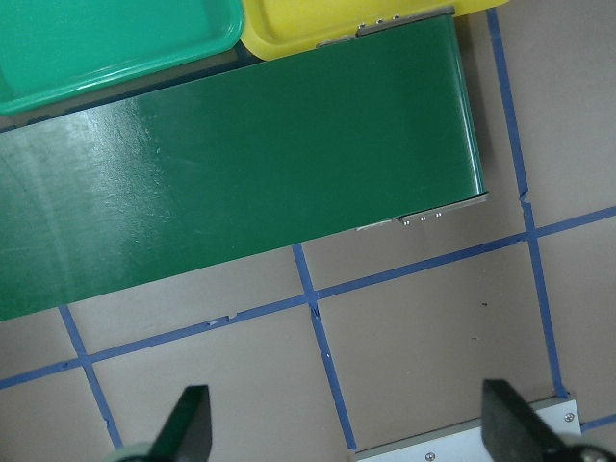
Depth-wise, which is further back, point (557, 381) or point (347, 83)?
Point (557, 381).
How long would a straight line from point (139, 399) to point (582, 232) be? I need it in meters. Roughly is fine.
Roughly 0.50 m.
Camera distance of point (582, 232)? I need it in meters. Roughly is fine.
Roughly 0.47 m.
Find out if point (370, 293) is farther than 1 m from the camera
True or false?
False.
Has point (551, 174) got more than 0.8 m of space between it and the camera? True or false?
False.
